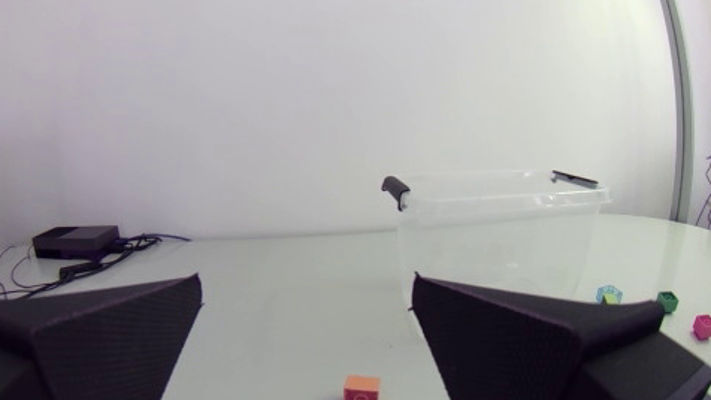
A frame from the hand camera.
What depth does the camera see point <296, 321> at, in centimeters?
approx. 43.3 centimeters
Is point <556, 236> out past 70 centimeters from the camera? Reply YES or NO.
NO
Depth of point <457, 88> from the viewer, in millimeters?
approx. 780 millimeters
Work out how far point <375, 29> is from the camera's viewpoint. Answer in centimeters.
approx. 72.8 centimeters
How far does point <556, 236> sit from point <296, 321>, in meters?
approx. 0.351 meters
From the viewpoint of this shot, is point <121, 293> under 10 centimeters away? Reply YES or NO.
YES
